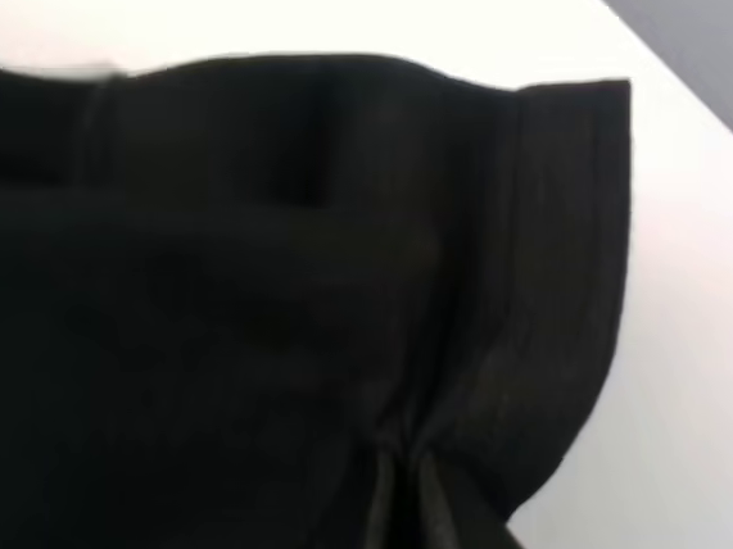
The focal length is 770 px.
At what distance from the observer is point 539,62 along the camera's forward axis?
1.022 ft

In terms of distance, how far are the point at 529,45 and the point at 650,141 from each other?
0.273 feet

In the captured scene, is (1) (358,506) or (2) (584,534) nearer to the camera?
(1) (358,506)

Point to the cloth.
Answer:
[284, 285]

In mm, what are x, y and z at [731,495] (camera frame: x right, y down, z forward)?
(181, 110, 386)

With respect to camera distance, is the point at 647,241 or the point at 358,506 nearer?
the point at 358,506

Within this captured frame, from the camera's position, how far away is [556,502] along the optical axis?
315 mm

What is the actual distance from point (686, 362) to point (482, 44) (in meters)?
0.181

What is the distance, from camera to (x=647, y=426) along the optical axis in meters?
0.348

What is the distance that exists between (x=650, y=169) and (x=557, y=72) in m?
0.070

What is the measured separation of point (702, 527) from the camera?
14.67 inches

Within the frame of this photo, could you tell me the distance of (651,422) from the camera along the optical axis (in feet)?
1.146

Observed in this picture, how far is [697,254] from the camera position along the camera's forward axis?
1.213 ft

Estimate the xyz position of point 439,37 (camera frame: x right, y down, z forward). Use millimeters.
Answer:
(27, -86, 283)

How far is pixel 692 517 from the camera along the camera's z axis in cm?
36.8

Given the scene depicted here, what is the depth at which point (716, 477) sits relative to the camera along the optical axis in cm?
37.9

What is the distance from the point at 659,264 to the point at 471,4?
149mm
